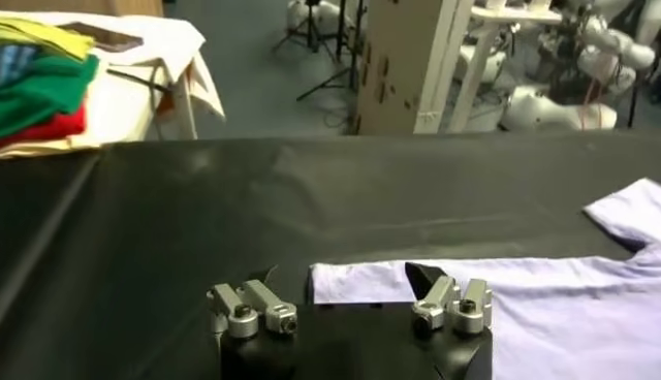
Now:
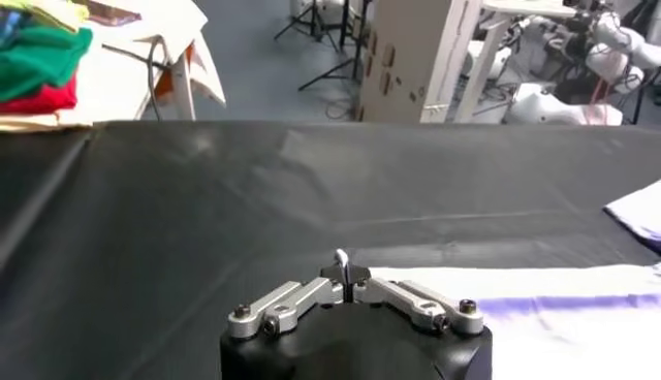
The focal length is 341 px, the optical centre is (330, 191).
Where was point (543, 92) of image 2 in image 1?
[538, 94]
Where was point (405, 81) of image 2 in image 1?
[399, 90]
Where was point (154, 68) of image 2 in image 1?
[155, 90]
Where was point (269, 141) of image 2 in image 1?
[263, 157]
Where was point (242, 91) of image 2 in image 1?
[241, 103]
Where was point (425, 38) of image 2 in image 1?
[416, 48]
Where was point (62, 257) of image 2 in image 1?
[78, 269]
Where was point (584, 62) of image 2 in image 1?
[575, 64]
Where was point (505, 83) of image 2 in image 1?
[501, 86]
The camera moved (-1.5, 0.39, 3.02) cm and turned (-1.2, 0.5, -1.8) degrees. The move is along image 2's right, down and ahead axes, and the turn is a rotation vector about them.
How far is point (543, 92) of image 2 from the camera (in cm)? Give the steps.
In image 1: (538, 94)
Lens distortion: small
Corrected for the turn = (538, 94) rotated by (1.2, -0.5, 1.8) degrees = (538, 93)
Shift in x = 538 - 543 = -5 px, too small to triangulate
Depth by eye ≈ 200.4 cm
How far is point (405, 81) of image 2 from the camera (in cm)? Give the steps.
In image 1: (399, 90)
Lens distortion: small
Corrected for the turn = (399, 90) rotated by (1.2, -0.5, 1.8) degrees = (400, 85)
Shift in x = 400 - 405 = -5 px, too small to triangulate
Depth by eye ≈ 139.5 cm
